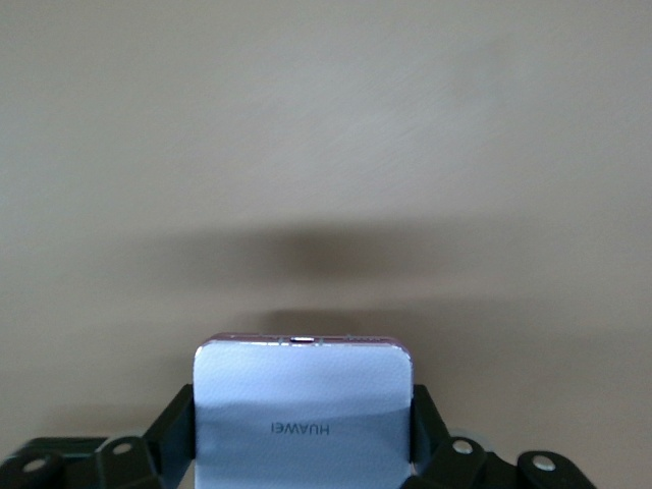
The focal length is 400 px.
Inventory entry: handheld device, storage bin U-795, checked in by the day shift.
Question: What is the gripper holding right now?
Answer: A pale Huawei phone

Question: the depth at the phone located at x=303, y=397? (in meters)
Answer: 0.130 metres, roughly.

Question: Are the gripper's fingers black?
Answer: Yes, the gripper's fingers are black.

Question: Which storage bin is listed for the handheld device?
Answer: U-795

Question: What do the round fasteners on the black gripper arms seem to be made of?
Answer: Shiny metal

